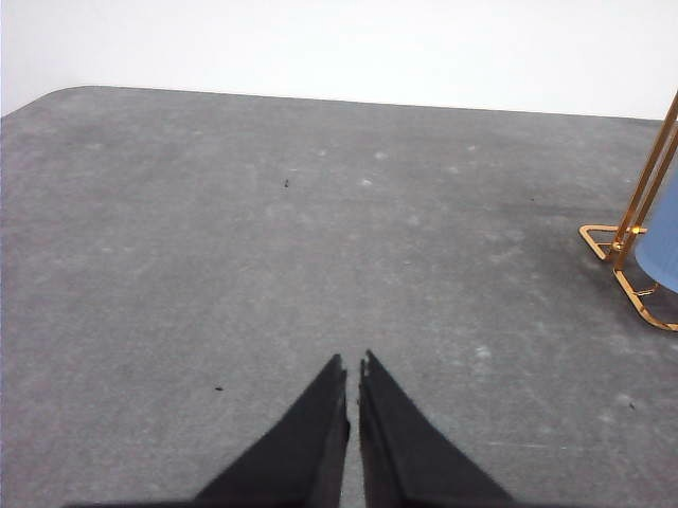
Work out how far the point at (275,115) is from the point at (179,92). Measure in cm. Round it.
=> The distance is about 16 centimeters.
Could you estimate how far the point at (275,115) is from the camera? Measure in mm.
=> I'd estimate 627 millimeters.
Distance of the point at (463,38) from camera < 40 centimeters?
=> no
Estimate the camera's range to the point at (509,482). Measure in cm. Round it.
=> Its depth is about 22 centimeters.
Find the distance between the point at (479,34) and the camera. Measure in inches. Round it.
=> Estimated at 25 inches.
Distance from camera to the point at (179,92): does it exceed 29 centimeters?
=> yes
